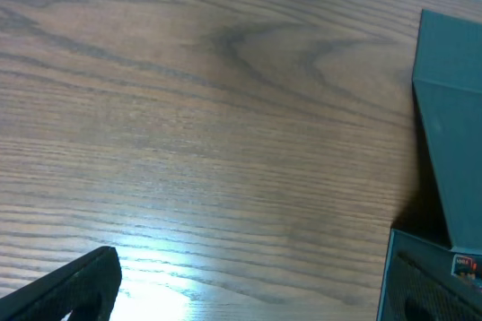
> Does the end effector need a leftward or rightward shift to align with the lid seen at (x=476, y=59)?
Right.
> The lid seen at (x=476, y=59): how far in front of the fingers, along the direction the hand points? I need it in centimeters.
About 27.5 cm.
